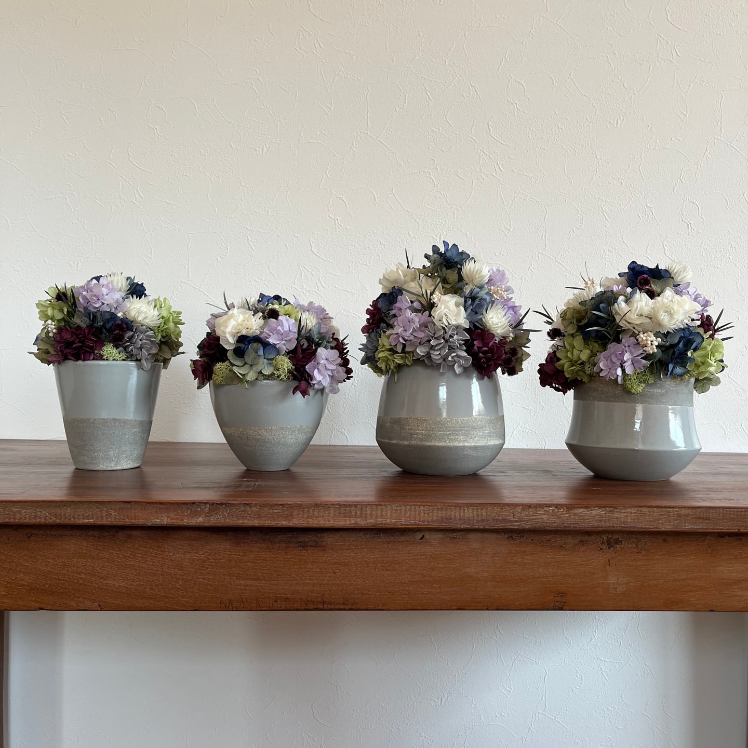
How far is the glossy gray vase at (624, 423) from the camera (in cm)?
74.7
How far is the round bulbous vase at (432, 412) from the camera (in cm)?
76.7
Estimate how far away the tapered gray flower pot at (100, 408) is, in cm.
74.8
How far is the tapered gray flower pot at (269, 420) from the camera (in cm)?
75.2
